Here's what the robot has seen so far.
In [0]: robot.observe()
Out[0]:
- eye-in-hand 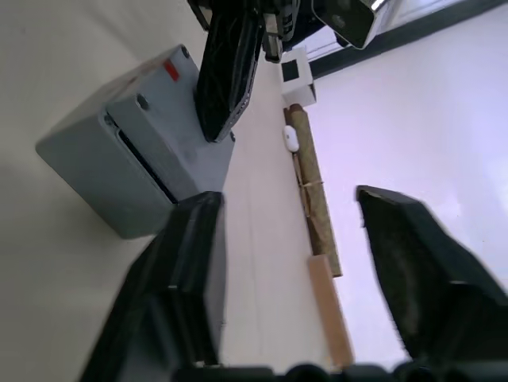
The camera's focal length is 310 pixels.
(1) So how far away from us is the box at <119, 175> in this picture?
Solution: ~13 centimeters
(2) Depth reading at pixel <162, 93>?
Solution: ~13 centimeters
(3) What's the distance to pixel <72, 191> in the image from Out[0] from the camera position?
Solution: ~14 centimeters
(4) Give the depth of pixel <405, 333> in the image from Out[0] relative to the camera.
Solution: ~7 centimeters
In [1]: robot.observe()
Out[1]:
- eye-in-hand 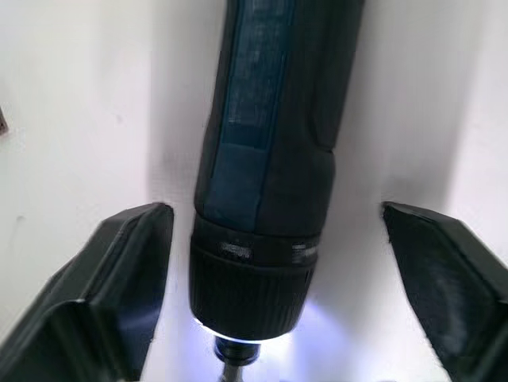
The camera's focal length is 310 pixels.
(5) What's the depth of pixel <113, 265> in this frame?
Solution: ~6 centimeters
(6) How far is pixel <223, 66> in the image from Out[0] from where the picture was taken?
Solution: ~16 centimeters
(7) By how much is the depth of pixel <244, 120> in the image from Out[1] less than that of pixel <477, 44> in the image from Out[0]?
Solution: 78 centimeters
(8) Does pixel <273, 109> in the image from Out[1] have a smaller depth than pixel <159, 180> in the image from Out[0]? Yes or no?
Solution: Yes
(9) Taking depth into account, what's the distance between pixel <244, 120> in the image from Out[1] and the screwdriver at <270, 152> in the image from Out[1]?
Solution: ~1 centimeter
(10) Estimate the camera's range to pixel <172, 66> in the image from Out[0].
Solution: ~15 centimeters
